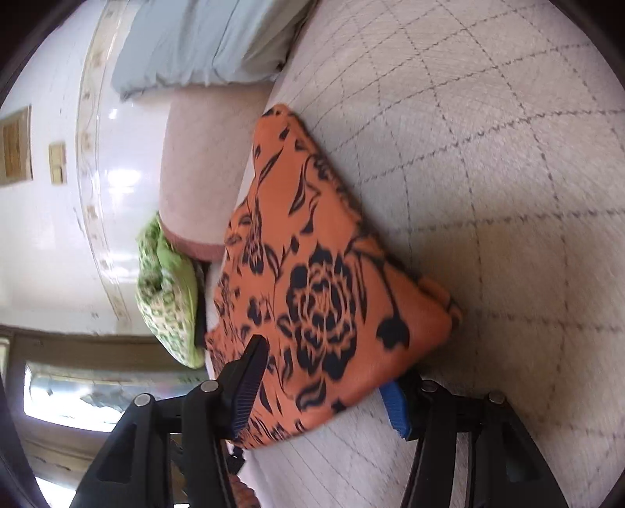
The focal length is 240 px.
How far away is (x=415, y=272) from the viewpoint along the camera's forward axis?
0.101m

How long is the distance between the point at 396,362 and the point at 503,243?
0.058 meters

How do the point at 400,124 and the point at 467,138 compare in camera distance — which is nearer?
the point at 467,138

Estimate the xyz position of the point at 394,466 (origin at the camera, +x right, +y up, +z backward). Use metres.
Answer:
(0.046, -0.110, -0.098)

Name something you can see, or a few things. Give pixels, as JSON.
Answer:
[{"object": "white tiled wall", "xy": [50, 234]}]

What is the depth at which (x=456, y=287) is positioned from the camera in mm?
82

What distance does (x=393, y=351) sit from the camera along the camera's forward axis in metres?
0.078

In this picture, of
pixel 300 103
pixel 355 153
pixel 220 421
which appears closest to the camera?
pixel 220 421

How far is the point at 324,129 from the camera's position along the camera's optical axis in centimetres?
16.4

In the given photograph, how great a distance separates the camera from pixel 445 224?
0.086 m

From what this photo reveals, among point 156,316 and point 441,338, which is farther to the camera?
point 156,316

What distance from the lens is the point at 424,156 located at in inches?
3.62

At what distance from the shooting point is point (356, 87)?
130mm

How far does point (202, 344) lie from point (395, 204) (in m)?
0.742

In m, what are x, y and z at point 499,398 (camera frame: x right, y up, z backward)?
(0.064, -0.043, -0.056)

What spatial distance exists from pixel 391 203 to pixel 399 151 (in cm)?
2.8

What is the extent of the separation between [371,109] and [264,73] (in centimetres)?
26.1

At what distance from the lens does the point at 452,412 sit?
0.055 m
